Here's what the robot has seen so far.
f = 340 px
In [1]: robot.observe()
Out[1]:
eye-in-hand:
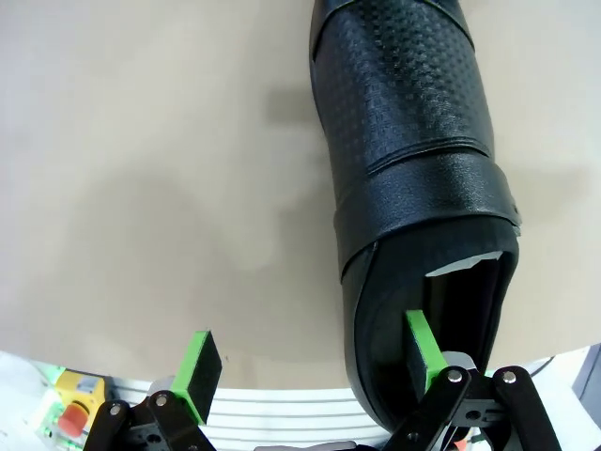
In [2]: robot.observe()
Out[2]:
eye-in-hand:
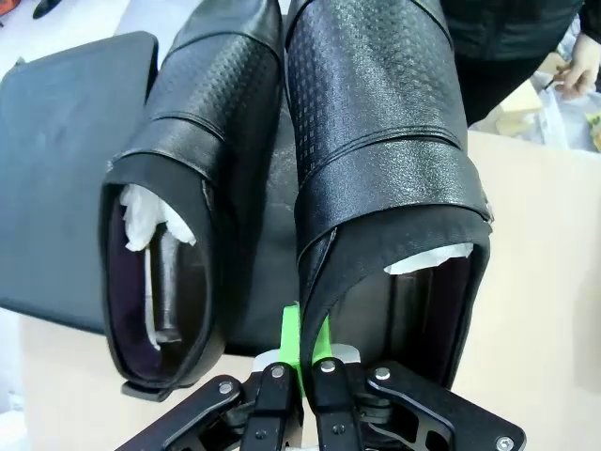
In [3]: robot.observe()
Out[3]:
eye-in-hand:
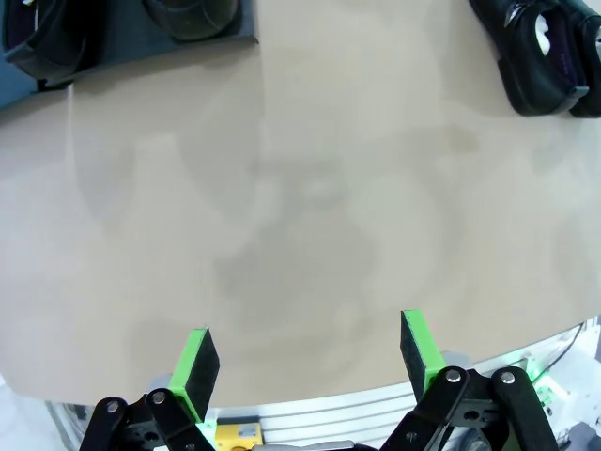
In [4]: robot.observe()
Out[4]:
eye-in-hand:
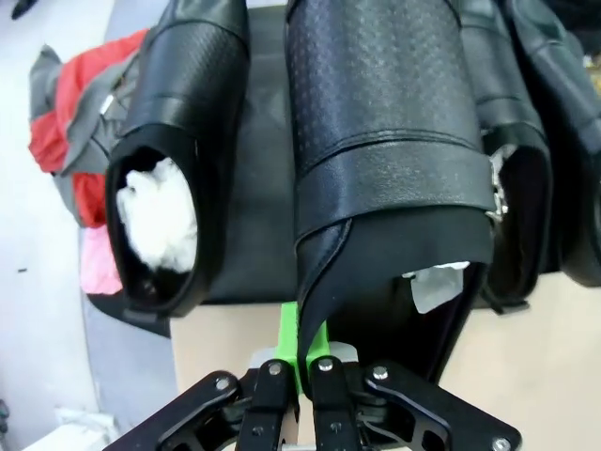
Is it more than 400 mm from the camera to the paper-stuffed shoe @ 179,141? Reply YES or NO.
NO
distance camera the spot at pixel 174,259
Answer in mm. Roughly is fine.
about 217 mm
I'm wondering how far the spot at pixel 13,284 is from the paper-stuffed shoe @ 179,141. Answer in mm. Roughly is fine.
about 1891 mm
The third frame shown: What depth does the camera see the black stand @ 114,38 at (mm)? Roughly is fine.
about 248 mm
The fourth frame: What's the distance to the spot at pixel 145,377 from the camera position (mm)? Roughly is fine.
about 1256 mm
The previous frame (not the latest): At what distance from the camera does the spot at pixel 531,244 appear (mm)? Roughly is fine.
about 364 mm
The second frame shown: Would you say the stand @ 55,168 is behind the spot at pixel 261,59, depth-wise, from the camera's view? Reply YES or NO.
YES
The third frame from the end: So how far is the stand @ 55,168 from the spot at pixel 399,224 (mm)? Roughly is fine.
about 284 mm
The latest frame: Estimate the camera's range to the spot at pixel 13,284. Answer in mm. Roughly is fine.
about 1326 mm
